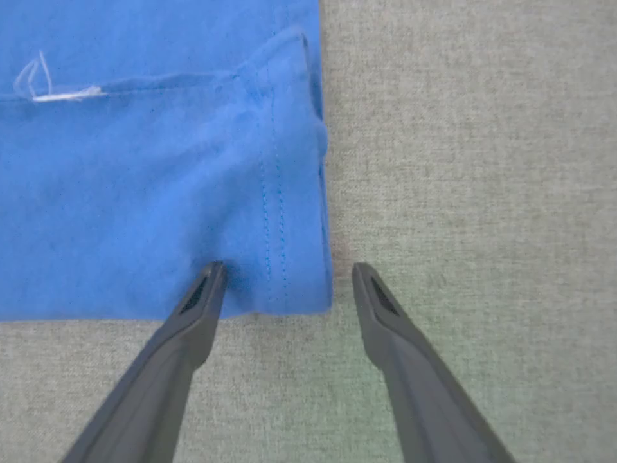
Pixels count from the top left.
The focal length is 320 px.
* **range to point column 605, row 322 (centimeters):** 12
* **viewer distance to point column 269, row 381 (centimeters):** 11
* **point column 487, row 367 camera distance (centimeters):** 11
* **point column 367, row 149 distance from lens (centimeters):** 12
